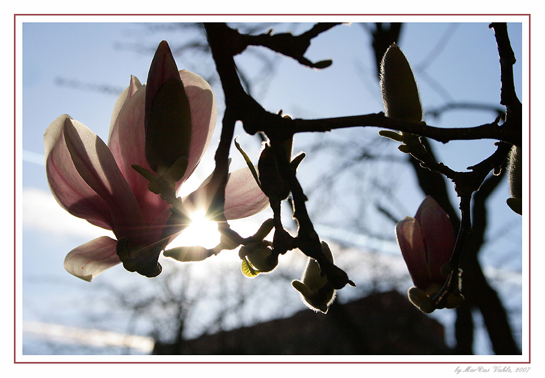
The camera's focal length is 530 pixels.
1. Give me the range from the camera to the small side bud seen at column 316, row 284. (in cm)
Around 33.7 cm.
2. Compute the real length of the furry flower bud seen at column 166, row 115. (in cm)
Around 7.3 cm.
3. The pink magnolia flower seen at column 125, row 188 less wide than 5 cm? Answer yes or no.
No.
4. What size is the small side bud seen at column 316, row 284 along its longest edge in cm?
Around 4.4 cm.
